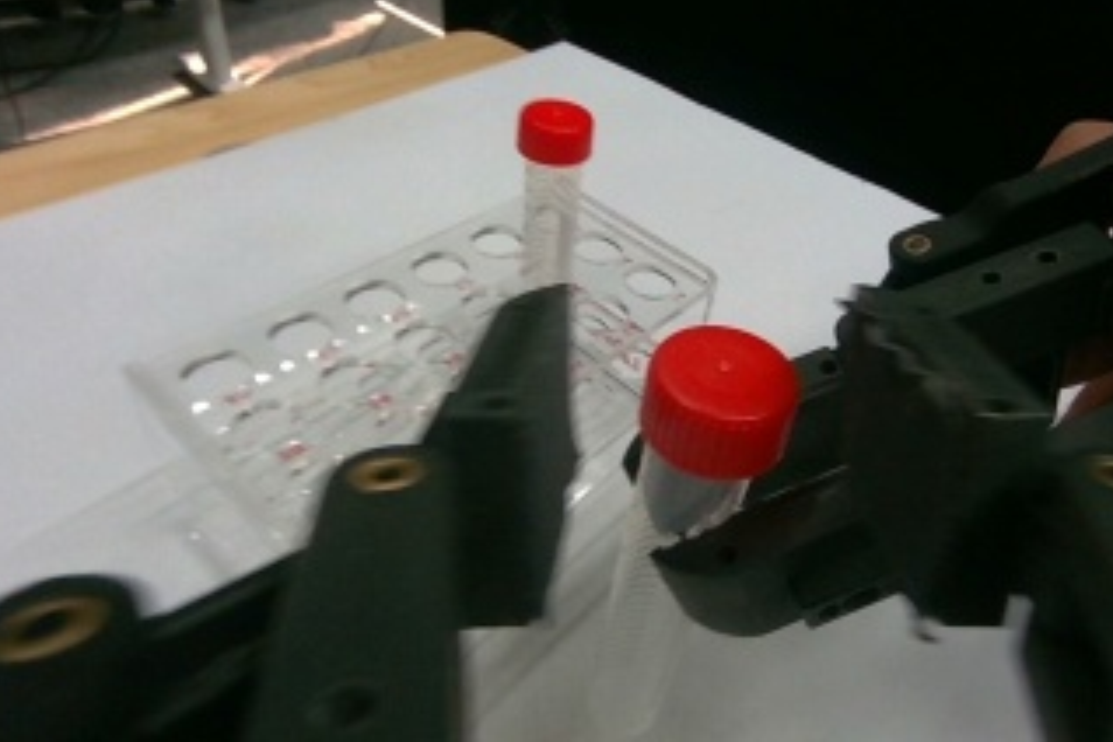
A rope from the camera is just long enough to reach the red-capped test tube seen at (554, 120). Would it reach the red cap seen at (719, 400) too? yes
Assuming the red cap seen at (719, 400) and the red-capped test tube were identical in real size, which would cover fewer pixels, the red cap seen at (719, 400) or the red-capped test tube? the red-capped test tube
